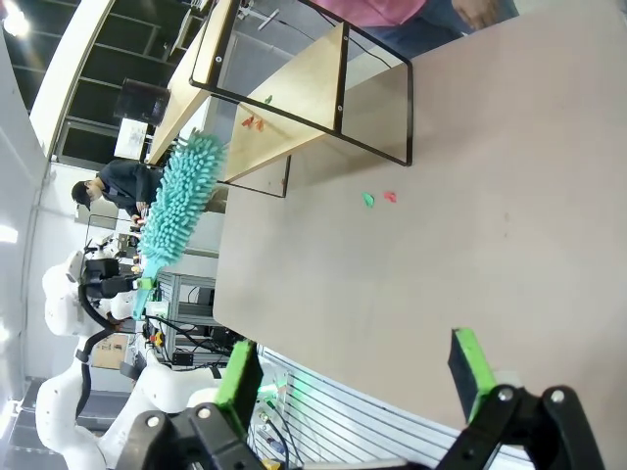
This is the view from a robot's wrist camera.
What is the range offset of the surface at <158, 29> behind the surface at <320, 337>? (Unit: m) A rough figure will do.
~3.8 metres
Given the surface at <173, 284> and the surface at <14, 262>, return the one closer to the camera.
The surface at <173, 284>
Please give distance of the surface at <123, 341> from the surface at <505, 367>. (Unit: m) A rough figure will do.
~3.0 metres
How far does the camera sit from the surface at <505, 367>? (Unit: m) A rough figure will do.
~0.4 metres
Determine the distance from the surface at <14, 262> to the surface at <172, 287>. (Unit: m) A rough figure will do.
~3.2 metres
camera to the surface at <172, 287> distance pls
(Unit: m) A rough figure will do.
~2.1 metres
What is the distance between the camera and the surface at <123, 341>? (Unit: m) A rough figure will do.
~2.6 metres
